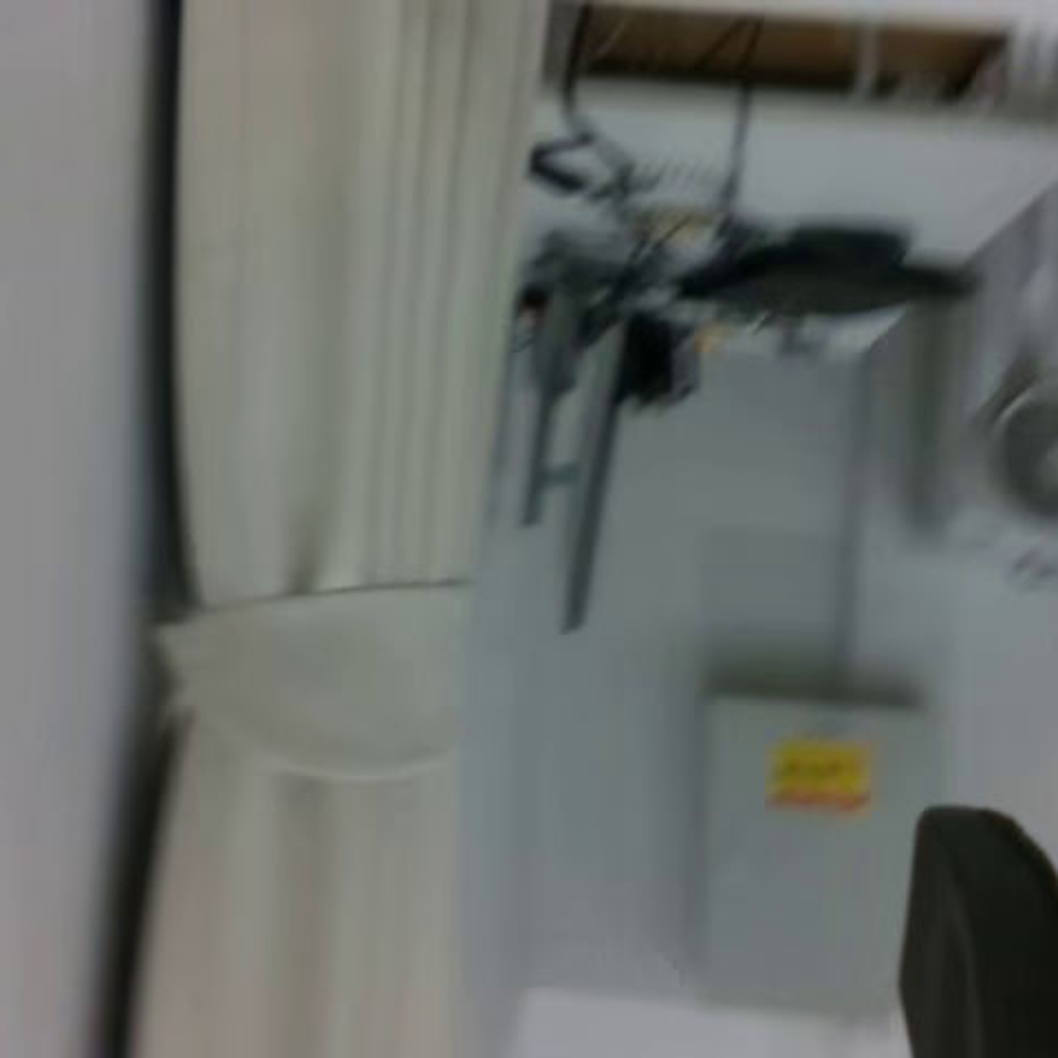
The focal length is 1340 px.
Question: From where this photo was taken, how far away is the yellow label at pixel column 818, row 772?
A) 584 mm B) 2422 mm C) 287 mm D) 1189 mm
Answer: B

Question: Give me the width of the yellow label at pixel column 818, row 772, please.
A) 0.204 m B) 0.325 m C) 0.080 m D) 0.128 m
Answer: D

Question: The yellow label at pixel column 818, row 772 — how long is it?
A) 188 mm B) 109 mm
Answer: A

